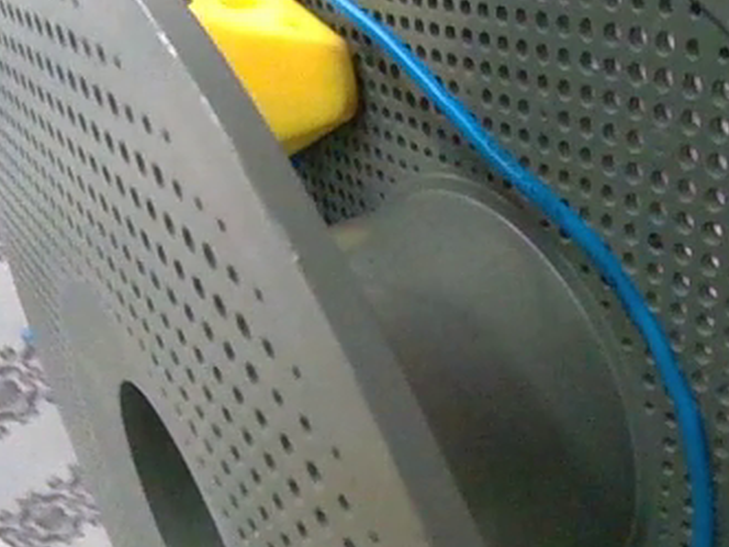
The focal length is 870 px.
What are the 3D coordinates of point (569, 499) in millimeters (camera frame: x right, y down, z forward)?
(35, 38, 143)

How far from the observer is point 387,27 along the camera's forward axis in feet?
0.534

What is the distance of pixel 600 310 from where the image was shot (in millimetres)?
142

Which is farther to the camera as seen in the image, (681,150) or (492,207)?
(492,207)

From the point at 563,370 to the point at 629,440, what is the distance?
0.060 feet

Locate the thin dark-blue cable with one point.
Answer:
(688, 420)

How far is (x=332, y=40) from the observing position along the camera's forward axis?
0.560 feet

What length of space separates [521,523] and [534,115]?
6.7 cm

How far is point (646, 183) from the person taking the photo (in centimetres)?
12.5

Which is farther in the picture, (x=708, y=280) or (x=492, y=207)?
(x=492, y=207)

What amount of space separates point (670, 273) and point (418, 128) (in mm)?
59

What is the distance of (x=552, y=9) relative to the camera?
12.9 centimetres

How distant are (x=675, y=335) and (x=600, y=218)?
22mm

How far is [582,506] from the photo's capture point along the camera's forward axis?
14.5 cm

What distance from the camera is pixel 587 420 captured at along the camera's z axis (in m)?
0.143

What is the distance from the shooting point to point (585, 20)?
12.6cm

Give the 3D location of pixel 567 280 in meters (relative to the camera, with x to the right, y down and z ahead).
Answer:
(0.035, 0.001, 0.146)
